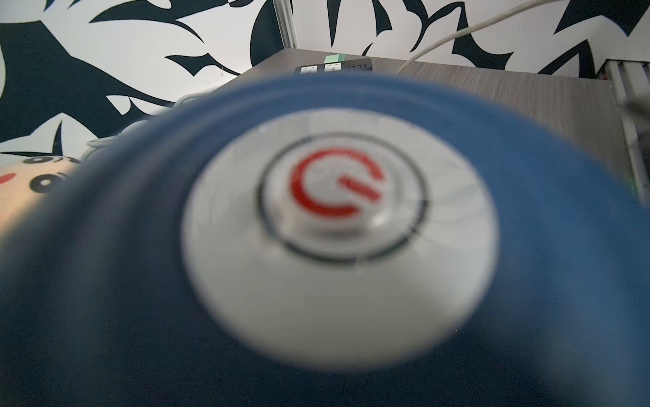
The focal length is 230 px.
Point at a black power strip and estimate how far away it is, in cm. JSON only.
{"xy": [362, 64], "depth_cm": 53.0}
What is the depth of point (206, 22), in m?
0.517
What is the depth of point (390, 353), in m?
0.083
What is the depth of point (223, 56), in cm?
56.7
